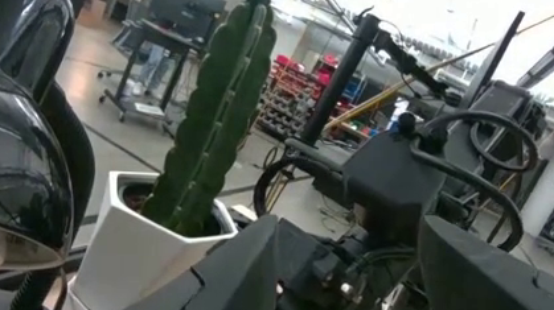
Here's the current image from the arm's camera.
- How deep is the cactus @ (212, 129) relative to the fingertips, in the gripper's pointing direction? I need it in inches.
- 11.2 in
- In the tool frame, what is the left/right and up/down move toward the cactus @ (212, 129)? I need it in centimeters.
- left by 10.3 cm, down by 5.3 cm
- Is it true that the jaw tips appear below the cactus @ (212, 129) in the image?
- yes
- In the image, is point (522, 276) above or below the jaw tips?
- below
